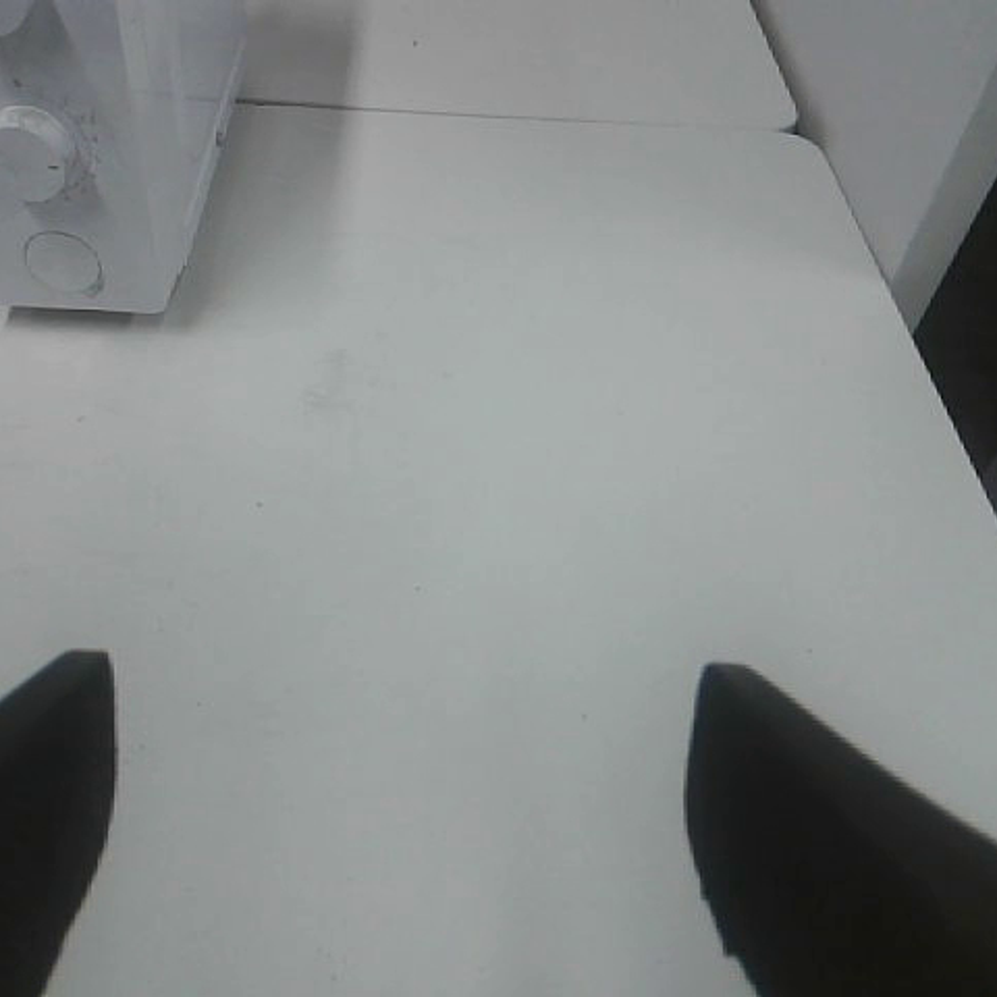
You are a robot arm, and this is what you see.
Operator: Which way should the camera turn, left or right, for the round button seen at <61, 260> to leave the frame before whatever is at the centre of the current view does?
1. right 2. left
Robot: 1. right
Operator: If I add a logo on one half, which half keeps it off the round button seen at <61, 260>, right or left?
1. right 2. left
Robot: 1. right
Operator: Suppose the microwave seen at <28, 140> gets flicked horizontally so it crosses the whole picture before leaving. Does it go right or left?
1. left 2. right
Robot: 2. right
